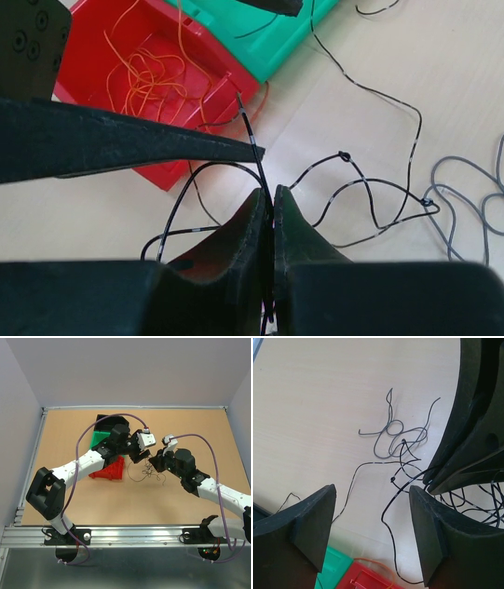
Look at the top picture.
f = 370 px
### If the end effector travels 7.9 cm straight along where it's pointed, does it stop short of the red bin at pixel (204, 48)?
yes

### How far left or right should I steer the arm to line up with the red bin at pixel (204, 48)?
For the red bin at pixel (204, 48): 5.9 cm left.

